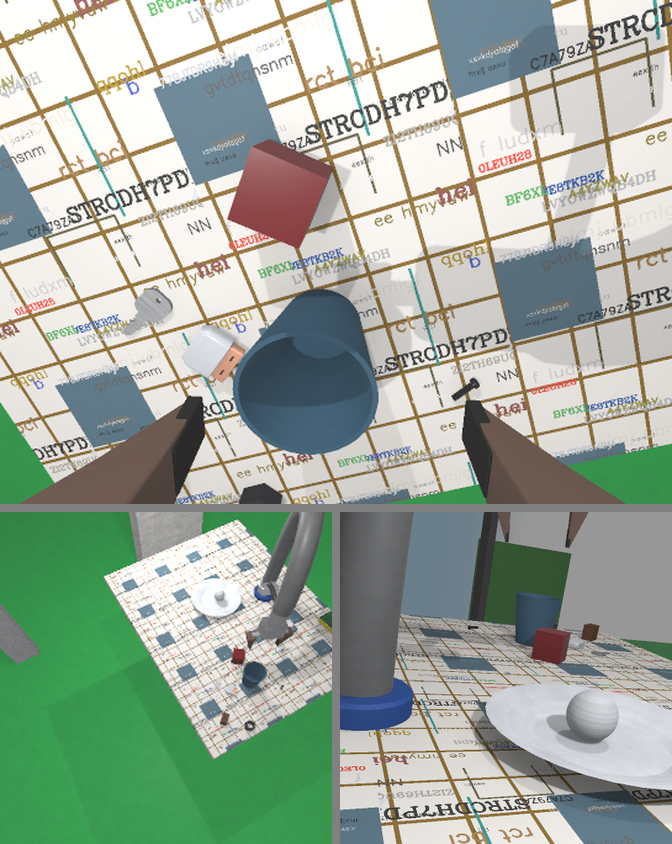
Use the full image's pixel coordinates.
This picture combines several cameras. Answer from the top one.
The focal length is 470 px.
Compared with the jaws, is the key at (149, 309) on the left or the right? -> left
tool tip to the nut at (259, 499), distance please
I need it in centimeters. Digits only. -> 25.2
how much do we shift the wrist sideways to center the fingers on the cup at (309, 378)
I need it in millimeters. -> left: 20
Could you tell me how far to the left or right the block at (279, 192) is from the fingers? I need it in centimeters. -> left: 3.1
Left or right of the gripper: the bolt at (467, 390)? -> right
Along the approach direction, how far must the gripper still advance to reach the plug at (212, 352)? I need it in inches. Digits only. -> 6.2
